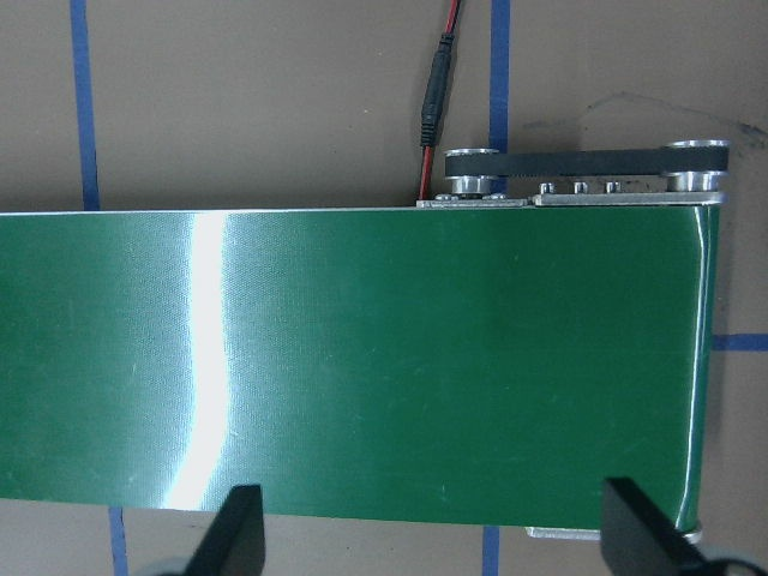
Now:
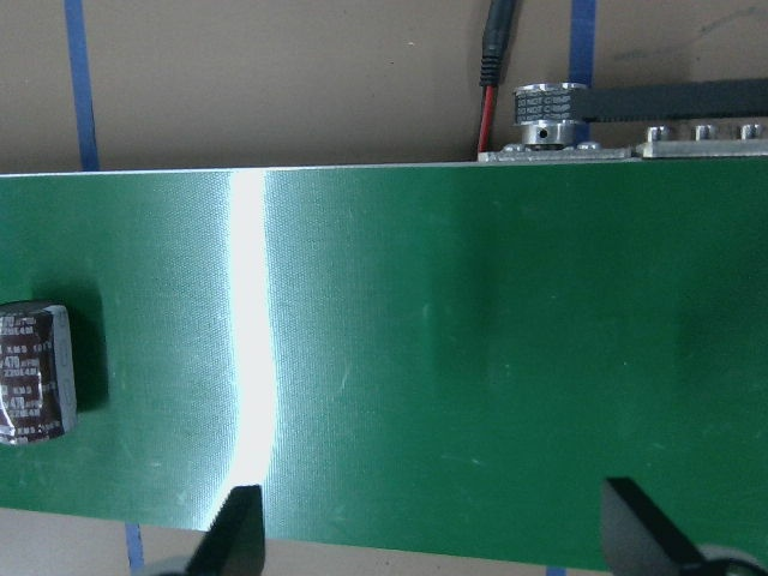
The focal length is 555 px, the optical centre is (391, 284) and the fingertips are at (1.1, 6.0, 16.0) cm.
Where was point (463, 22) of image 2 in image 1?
[407, 96]
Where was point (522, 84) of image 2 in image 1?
[452, 147]
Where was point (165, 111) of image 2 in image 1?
[159, 160]
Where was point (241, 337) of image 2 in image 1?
[200, 345]
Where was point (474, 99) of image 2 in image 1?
[416, 155]
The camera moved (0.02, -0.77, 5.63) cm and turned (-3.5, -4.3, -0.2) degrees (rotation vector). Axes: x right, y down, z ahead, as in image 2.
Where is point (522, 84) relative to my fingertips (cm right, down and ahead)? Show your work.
Same point in image 1: (452, 147)
Lens distortion: small
Corrected for the turn = (452, 147) rotated by (3.5, 4.3, 0.2) degrees = (497, 109)
Disparity in x = 497 - 522 = -25 px
Pixels from centre = 497 - 391 = 106 px
Depth = (focal length · move right - pixels from centre · move ahead) / disparity = (555 · 0.02 - 106 · 5.63) / (-25) = (11.1 - 596.78) / (-25) = -585.68 / (-25) = 23.4 cm
Right of the camera = (x - centre x) · depth / focal length = (522 - 391) · 23.4 / 555 = 5.5 cm
Down from the camera = (y - centre y) · depth / focal length = (84 - 284) · 23.4 / 555 = -8.4 cm
From the fingertips = (right, down, depth) - fingertips = (5.5, -8.4, 23.4) - (1.1, 6.0, 16.0) = (4.4, -14.4, 7.4) cm
Would closing now pinch that exact spot? no
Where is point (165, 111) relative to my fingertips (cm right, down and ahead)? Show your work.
Same point in image 1: (159, 160)
Lens distortion: small
Corrected for the turn = (159, 160) rotated by (3.5, 4.3, 0.2) degrees = (204, 127)
Disparity in x = 204 - 165 = 39 px
Pixels from centre = 204 - 391 = -187 px
Depth = (focal length · move right - pixels from centre · move ahead) / disparity = (555 · 0.02 - (-187) · 5.63) / 39 = (11.1 - (-1052.81)) / 39 = 1063.91 / 39 = 27.3 cm
Right of the camera = (x - centre x) · depth / focal length = (165 - 391) · 27.3 / 555 = -11.1 cm
Down from the camera = (y - centre y) · depth / focal length = (111 - 284) · 27.3 / 555 = -8.5 cm
From the fingertips = (right, down, depth) - fingertips = (-11.1, -8.5, 27.3) - (1.1, 6.0, 16.0) = (-12.2, -14.5, 11.3) cm
Would closing now pinch that exact spot? no
